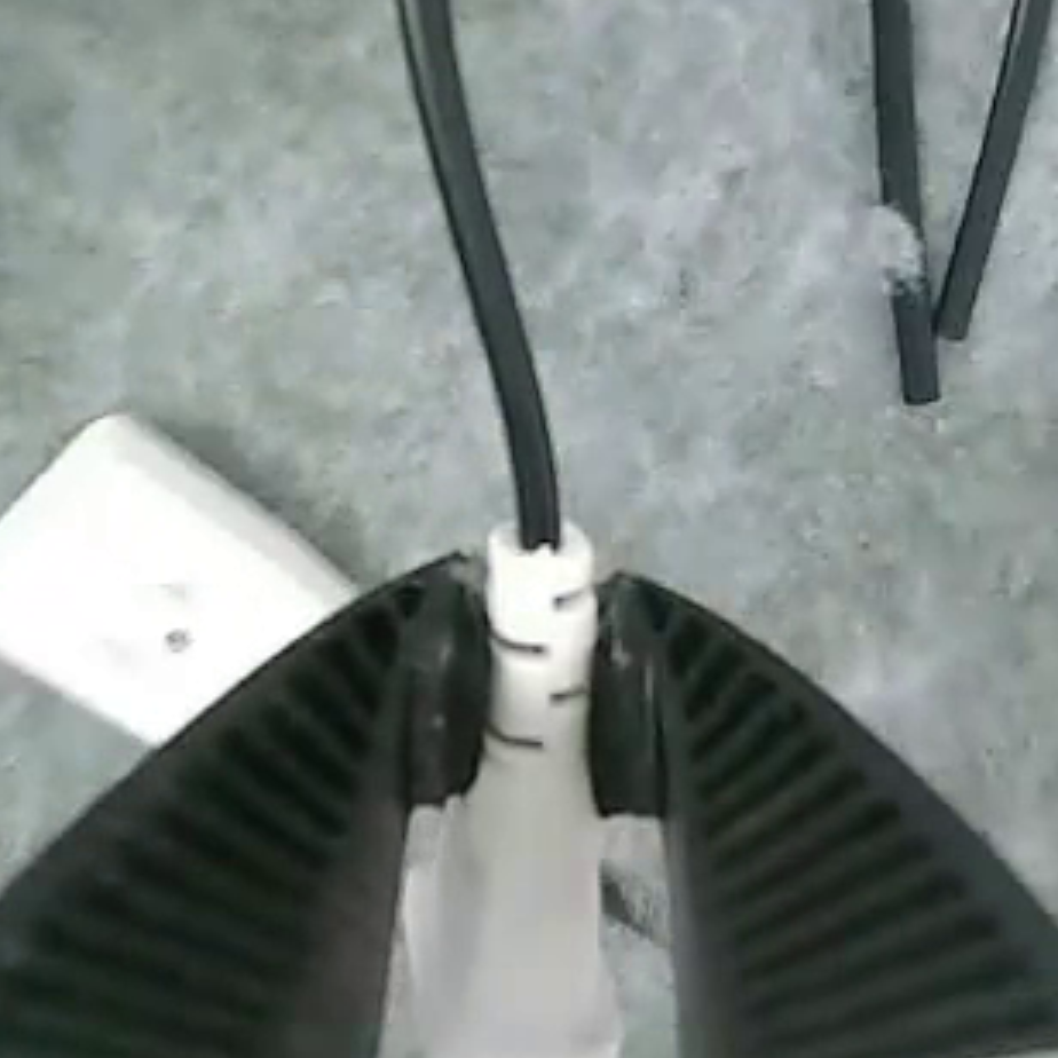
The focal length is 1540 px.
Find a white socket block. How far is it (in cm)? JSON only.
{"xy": [135, 575], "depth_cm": 21.2}
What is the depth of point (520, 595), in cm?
11.9
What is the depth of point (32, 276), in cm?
20.9
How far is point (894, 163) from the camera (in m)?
0.218
